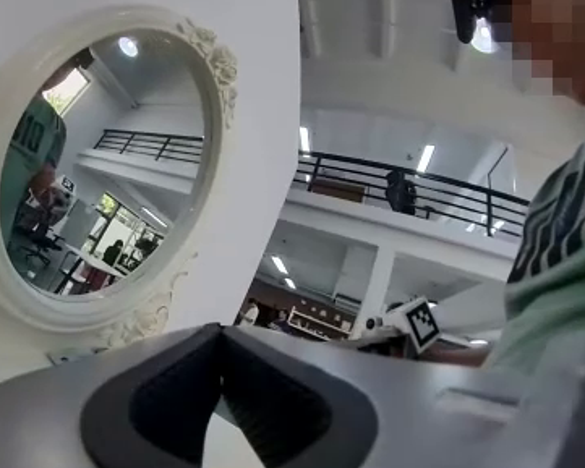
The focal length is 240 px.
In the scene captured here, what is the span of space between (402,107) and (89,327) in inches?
242.75

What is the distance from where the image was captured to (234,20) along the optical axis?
53.2 centimetres

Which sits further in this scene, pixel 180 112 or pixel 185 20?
pixel 180 112

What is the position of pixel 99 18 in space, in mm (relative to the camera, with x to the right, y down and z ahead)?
(-250, -311, 193)

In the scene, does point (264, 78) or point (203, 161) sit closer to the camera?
point (203, 161)

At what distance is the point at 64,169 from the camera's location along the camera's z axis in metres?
0.261

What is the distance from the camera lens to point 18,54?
0.121 meters

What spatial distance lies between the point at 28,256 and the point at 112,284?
0.209m

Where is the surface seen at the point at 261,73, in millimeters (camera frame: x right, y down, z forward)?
(-82, -578, 777)

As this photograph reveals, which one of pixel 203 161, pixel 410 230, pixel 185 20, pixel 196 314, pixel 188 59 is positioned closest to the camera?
pixel 185 20

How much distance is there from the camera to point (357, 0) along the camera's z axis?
3.521 m

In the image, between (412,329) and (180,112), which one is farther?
(180,112)

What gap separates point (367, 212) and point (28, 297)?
361.4 centimetres

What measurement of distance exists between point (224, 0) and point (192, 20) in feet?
0.733

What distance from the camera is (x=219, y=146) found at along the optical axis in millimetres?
610

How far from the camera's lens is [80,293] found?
34.8 centimetres

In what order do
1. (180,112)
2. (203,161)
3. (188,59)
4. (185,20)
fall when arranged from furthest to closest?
1. (203,161)
2. (180,112)
3. (188,59)
4. (185,20)

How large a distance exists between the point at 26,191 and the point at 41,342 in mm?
262

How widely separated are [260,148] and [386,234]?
2909 millimetres

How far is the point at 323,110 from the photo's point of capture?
5341 millimetres

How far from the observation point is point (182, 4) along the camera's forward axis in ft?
1.148

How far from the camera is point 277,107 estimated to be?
3.333ft

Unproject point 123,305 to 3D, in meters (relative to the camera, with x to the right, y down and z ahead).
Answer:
(-0.341, 0.163, 0.426)
